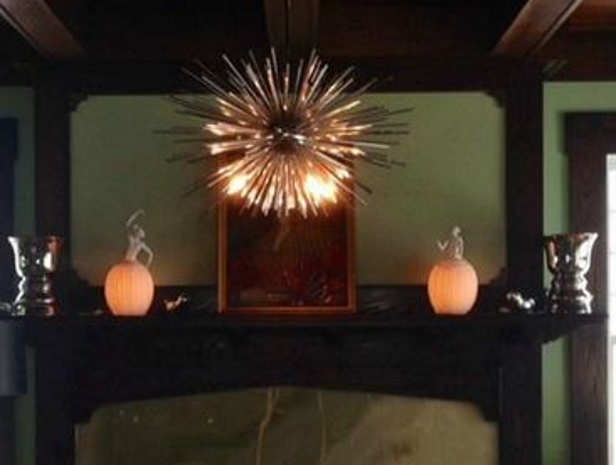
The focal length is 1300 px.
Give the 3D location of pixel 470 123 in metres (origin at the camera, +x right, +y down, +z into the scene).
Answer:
(0.71, -0.47, 5.73)

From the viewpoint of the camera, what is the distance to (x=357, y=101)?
5470 mm

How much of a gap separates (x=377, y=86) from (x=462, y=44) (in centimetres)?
40

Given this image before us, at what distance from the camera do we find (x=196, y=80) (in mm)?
5669

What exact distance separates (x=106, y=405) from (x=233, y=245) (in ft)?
2.90

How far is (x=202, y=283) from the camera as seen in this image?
18.5 feet

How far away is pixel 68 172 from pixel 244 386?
47.9 inches

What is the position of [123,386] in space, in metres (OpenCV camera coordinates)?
(-0.80, 0.67, 5.56)

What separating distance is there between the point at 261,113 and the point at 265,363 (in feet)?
4.60

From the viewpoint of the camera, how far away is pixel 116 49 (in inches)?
220

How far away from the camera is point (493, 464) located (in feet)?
18.3

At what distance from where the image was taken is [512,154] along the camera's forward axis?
18.8ft

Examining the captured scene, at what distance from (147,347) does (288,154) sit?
1370 mm

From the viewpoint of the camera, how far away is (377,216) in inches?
223

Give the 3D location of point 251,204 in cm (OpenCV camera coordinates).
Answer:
(-23, -11, 537)

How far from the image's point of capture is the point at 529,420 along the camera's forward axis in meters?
5.65

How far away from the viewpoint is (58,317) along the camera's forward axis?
17.5 ft

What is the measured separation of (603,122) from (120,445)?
101 inches
